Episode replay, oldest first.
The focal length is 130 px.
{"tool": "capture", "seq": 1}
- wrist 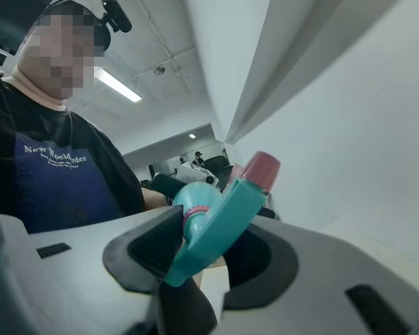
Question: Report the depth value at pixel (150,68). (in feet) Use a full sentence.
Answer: The range from the camera to pixel (150,68) is 6.5 ft.

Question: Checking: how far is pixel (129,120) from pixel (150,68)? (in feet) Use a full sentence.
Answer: The 3D distance between pixel (129,120) and pixel (150,68) comes to 7.5 ft.

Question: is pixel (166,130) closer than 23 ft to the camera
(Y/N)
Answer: Y

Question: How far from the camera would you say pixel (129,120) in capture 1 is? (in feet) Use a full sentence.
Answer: Pixel (129,120) in capture 1 has a depth from the camera of 12.0 ft.

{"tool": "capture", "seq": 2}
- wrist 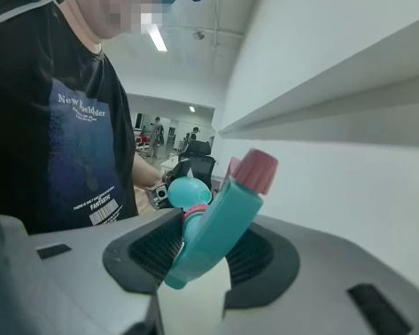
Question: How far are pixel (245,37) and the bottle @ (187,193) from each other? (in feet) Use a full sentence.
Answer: From pixel (245,37) to the bottle @ (187,193) it is 7.6 ft.

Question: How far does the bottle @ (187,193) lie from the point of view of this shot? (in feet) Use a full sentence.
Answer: The bottle @ (187,193) has a depth from the camera of 0.8 ft.

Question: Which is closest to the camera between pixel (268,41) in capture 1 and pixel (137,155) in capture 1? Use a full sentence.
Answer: Comparing pixel (268,41) in capture 1 and pixel (137,155) in capture 1, the smaller distance from the camera belongs to pixel (268,41) in capture 1.

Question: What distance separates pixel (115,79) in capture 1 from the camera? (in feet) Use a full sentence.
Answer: Seen from the camera, pixel (115,79) in capture 1 lies at a depth of 5.1 ft.

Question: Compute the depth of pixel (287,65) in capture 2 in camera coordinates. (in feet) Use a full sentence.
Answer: Looking through the camera, pixel (287,65) in capture 2 is about 1.3 ft away.

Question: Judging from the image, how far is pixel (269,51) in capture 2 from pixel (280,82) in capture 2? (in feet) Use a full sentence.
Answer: As the crow flies, pixel (269,51) in capture 2 to pixel (280,82) in capture 2 is 1.2 ft.

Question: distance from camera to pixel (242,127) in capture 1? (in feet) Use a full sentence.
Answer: In camera coordinates, pixel (242,127) in capture 1 has a depth of 5.4 ft.

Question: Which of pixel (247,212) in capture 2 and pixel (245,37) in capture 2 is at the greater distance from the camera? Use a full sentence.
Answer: Of pixel (247,212) in capture 2 and pixel (245,37) in capture 2, the more remote from the camera is pixel (245,37) in capture 2.

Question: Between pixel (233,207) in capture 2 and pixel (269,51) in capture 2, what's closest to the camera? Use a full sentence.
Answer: Of the two, pixel (233,207) in capture 2 and pixel (269,51) in capture 2, the one nearest the camera is pixel (233,207) in capture 2.

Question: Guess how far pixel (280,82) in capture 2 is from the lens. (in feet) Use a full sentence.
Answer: The distance from the camera to pixel (280,82) in capture 2 is 1.5 ft.

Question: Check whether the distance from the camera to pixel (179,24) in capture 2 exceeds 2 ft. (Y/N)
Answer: Y

